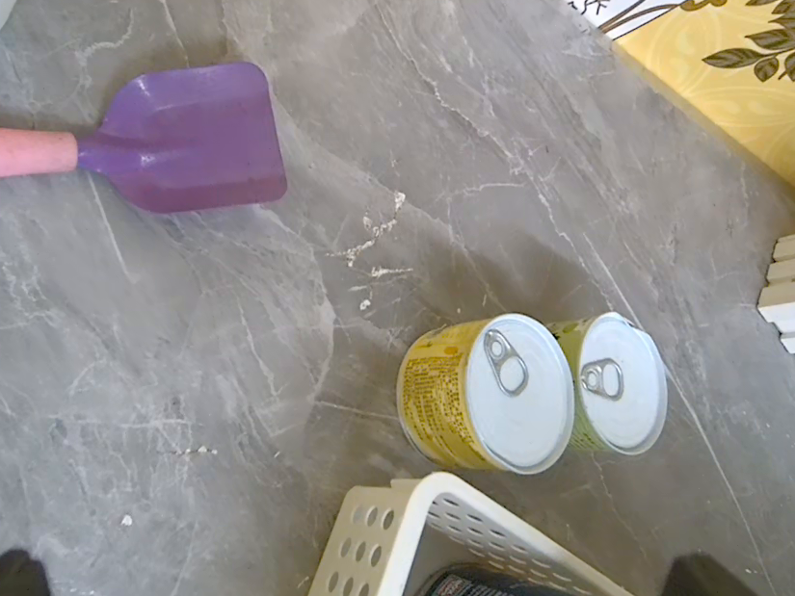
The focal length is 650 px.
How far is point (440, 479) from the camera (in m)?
0.274
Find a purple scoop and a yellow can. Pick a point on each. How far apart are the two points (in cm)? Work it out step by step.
Purple scoop: pixel (182, 147), depth ≈ 32.4 cm
Yellow can: pixel (485, 375), depth ≈ 32.6 cm
Offset across the image ≈ 18.6 cm
Depth offset = 32.6 - 32.4 = 0.2 cm
Straight-line distance = √(offset across the image² + depth offset²) = √(18.6² + 0.2²) = 18.6 cm
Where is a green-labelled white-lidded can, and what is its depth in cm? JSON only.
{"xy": [620, 372], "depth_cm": 37.6}
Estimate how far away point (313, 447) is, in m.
0.336
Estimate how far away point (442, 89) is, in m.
0.443
